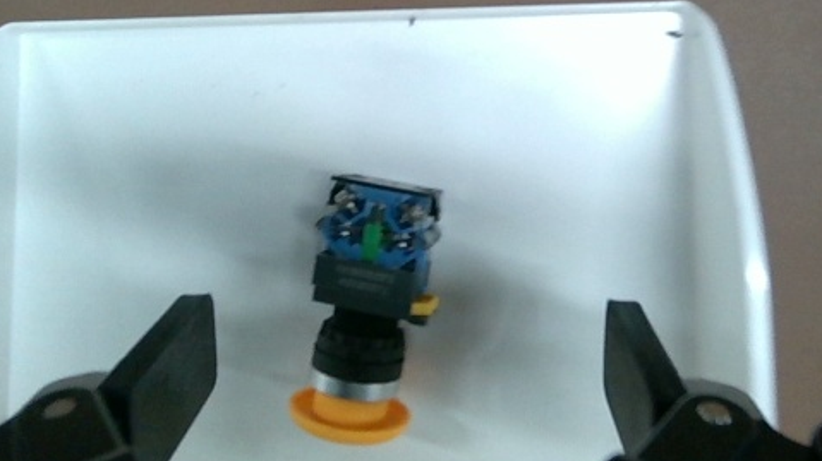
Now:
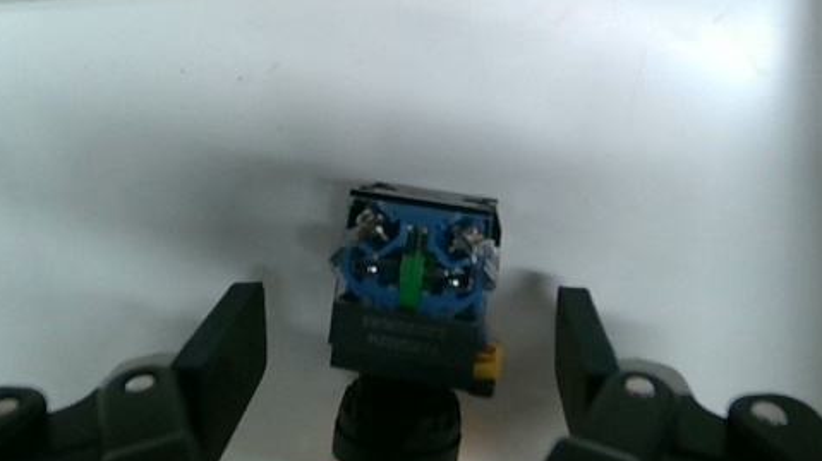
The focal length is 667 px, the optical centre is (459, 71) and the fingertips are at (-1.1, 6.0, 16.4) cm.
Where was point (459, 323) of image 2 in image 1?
[403, 272]
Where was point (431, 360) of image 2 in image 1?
[383, 298]
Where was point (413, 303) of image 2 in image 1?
[372, 257]
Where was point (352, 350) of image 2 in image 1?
[328, 289]
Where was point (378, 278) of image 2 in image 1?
[348, 239]
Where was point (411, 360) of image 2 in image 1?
[368, 297]
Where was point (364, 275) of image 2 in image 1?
[339, 236]
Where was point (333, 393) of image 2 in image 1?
[315, 320]
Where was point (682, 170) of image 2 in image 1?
[578, 173]
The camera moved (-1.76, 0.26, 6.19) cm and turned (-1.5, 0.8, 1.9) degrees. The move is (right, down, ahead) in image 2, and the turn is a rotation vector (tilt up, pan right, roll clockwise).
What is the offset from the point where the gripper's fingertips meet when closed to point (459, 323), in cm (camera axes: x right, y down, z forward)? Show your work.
In image 1: (403, 272)
Lens distortion: small
Corrected for the turn = (403, 272) rotated by (1.5, -0.8, -1.9) degrees = (400, 255)
Disparity in y = 255 − 323 = -68 px
Pixels from centre = 255 − 71 = 184 px
Depth = (focal length × move down − pixels from centre × move ahead) ÷ disparity = (667 × 0.26 − 184 × 6.19) ÷ (-68) = (173.42 − 1138.96) ÷ (-68) = -965.54 ÷ (-68) = 14.2 cm
Right of the camera = (x − centre x) × depth ÷ focal length = (459 − 459) × 14.2 ÷ 667 = 0.0 cm
Down from the camera = (y − centre y) × depth ÷ focal length = (323 − 71) × 14.2 ÷ 667 = 5.4 cm
Offset = (right, down, depth) − fingertips = (0.0, 5.4, 14.2) − (-1.1, 6.0, 16.4) = (1.1, -0.6, -2.2) cm
Between the fingers? yes
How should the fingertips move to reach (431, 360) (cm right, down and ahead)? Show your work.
In image 1: (383, 298)
Lens distortion: small
Corrected for the turn = (383, 298) rotated by (1.5, -0.8, -1.9) degrees = (381, 282)
Disparity in y = 282 − 360 = -78 px
Pixels from centre = 282 − 71 = 211 px
Depth = (focal length × move down − pixels from centre × move ahead) ÷ disparity = (667 × 0.26 − 211 × 6.19) ÷ (-78) = (173.42 − 1306.09) ÷ (-78) = -1132.67 ÷ (-78) = 14.5 cm
Right of the camera = (x − centre x) × depth ÷ focal length = (431 − 459) × 14.5 ÷ 667 = -0.6 cm
Down from the camera = (y − centre y) × depth ÷ focal length = (360 − 71) × 14.5 ÷ 667 = 6.3 cm
Offset = (right, down, depth) − fingertips = (-0.6, 6.3, 14.5) − (-1.1, 6.0, 16.4) = (0.5, 0.3, -1.9) cm
Between the fingers? yes
